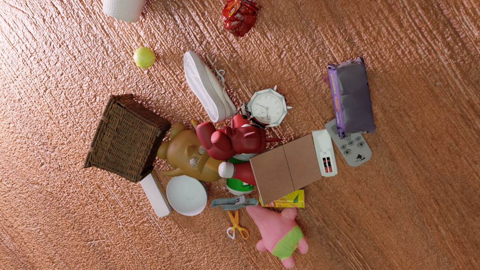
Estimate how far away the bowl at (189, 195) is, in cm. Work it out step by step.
Edges: (166, 195), (207, 195)
Physical size parallel to the image plane ≈ 13.7 cm
Size in pixels = 207 - 166 = 41 px
Focal length ≈ 340 px
Depth = focal length × physical size / size in pixels = 340 × 13.7 / 41 = 113.6 cm
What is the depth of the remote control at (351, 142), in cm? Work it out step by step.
Edges: (334, 118), (362, 163)
Physical size parallel to the image plane ≈ 14.9 cm
Size in pixels = √((362 - 334)² + (163 - 118)²) = 53 px
Depth = focal length × physical size / size in pixels = 340 × 14.9 / 53 = 95.6 cm
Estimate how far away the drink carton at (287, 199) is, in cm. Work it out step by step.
Edges: (263, 205), (305, 206)
Physical size parallel to the image plane ≈ 12.8 cm
Size in pixels = √((305 - 263)² + (206 - 205)²) = 42 px
Depth = focal length × physical size / size in pixels = 340 × 12.8 / 42 = 103.6 cm
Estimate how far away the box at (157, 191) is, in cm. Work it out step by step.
Edges: (146, 175), (166, 216)
Physical size parallel to the image plane ≈ 16.0 cm
Size in pixels = √((166 - 146)² + (216 - 175)²) = 46 px
Depth = focal length × physical size / size in pixels = 340 × 16.0 / 46 = 118.3 cm
